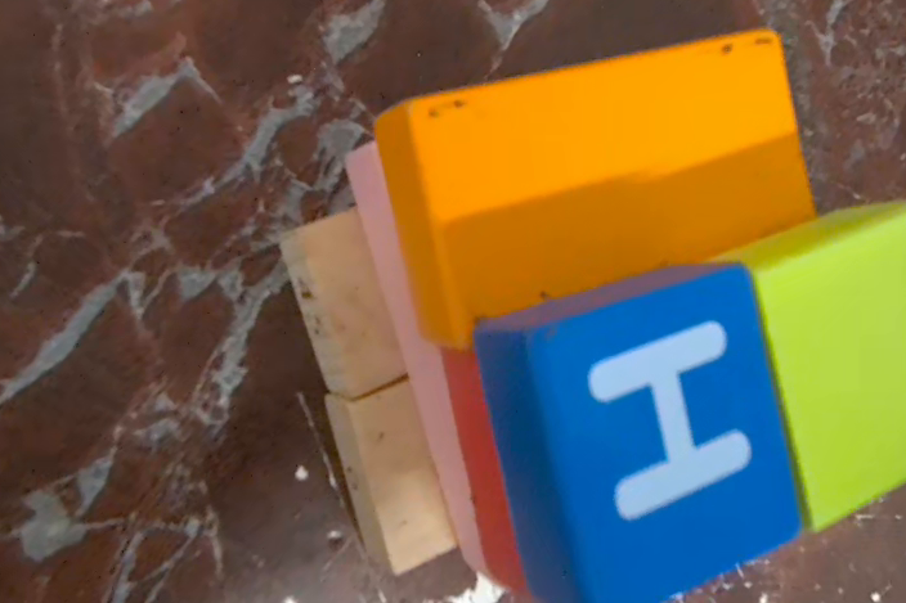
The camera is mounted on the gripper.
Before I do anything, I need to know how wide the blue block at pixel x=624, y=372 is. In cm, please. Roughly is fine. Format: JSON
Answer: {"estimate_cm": 3}
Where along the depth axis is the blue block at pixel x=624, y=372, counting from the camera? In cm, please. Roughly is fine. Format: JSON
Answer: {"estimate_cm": 9}
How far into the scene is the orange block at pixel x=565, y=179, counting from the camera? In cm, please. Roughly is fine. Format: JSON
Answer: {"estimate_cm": 11}
